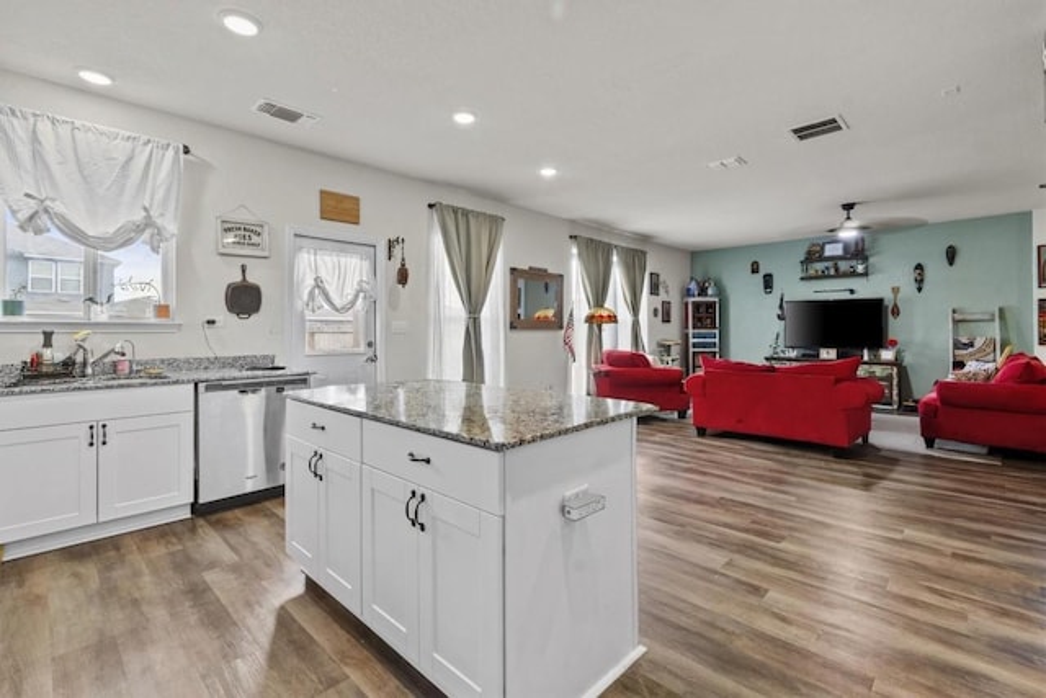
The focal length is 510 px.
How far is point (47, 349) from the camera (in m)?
3.028
